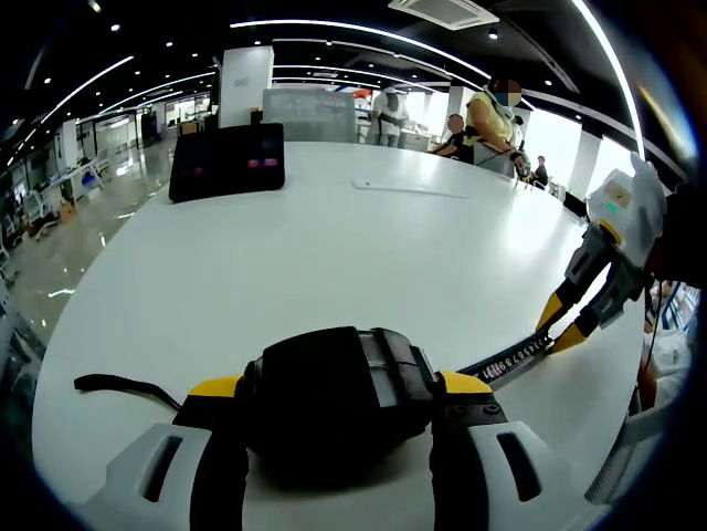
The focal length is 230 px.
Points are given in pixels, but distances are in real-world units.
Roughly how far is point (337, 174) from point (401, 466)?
55.4cm

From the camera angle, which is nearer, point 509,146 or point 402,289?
point 402,289

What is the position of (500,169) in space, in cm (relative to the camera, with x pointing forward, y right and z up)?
(120.4, 100.2, 66.2)

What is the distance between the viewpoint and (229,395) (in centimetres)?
8.1

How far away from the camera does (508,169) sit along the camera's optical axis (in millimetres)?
1204

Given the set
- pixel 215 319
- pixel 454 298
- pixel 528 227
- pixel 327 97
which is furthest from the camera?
pixel 327 97

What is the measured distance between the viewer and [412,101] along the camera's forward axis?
5.131m

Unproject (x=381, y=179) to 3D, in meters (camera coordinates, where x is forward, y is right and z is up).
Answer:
(0.534, 0.079, 0.219)

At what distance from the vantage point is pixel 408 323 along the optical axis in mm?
201

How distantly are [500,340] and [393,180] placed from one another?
0.454 m

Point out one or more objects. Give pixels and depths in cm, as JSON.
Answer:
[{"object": "black tape measure case", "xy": [330, 405], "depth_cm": 6.5}]

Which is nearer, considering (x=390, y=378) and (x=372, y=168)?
(x=390, y=378)

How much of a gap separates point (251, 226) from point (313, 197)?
5.37 inches

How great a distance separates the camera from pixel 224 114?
345.4 cm

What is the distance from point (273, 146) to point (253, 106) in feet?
15.863

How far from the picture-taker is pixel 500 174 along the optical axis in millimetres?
1208

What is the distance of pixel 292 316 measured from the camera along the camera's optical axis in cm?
19.2

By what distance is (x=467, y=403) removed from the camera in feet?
0.239
